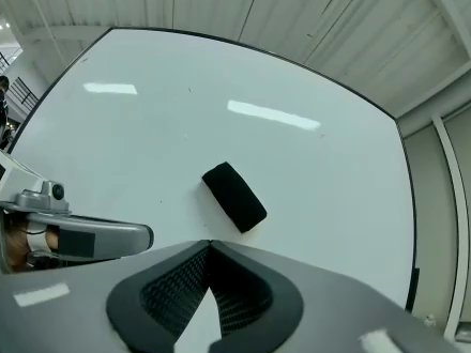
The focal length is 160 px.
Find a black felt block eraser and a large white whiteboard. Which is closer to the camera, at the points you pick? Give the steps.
Black felt block eraser: pixel (237, 198), depth ≈ 24.5 cm
Large white whiteboard: pixel (148, 111), depth ≈ 30.0 cm
Comparison: 24.5 < 30.0
Answer: black felt block eraser
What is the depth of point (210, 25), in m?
1.25
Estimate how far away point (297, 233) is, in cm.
25.5
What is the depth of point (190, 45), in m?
0.39
